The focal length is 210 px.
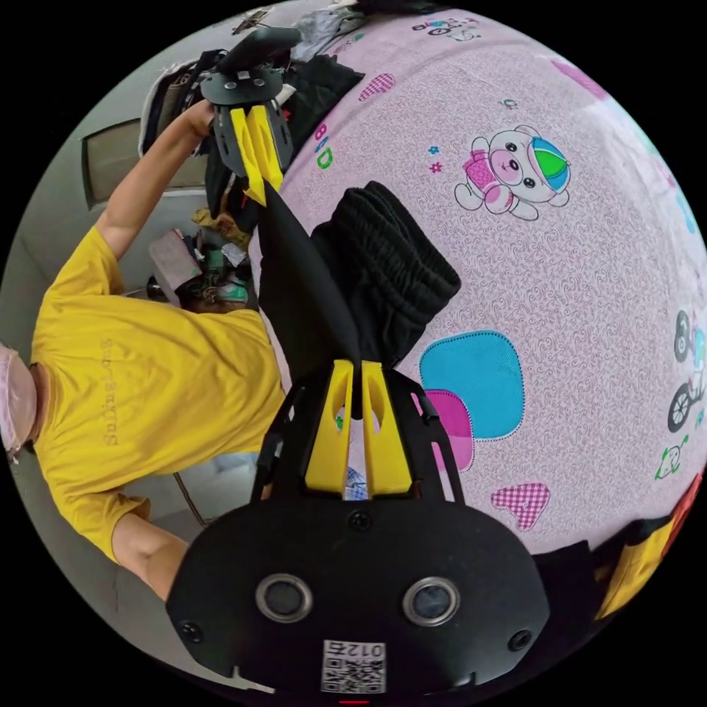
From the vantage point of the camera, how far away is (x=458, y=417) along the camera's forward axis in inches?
9.41

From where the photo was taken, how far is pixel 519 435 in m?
0.186

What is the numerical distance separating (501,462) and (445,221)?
0.303m

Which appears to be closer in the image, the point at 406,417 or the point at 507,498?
the point at 406,417

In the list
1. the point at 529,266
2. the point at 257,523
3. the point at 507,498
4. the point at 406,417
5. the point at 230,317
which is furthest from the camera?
the point at 230,317

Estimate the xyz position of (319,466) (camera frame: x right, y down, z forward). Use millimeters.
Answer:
(-12, 36, 63)

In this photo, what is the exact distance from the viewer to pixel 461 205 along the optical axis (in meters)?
0.176

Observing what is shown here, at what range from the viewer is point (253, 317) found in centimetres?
59.1

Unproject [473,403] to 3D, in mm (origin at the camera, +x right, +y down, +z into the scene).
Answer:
(143, 53, 223)

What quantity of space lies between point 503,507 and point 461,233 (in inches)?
14.48

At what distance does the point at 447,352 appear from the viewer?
23.4 cm

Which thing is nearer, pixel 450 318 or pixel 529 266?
pixel 529 266

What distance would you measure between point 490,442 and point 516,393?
71 millimetres

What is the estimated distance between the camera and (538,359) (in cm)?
16.3

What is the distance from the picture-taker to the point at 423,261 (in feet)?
0.692

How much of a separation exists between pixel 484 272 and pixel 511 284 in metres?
0.031

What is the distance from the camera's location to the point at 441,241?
0.206 m

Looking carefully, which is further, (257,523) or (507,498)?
(507,498)

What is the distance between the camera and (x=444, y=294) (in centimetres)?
20.4

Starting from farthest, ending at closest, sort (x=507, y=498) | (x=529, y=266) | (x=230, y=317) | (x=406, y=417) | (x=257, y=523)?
(x=230, y=317), (x=507, y=498), (x=529, y=266), (x=406, y=417), (x=257, y=523)

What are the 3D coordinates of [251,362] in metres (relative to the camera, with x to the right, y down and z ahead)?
(-0.285, 0.010, 0.524)

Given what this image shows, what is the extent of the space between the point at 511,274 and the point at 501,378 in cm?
11.3

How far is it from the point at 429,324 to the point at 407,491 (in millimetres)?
218
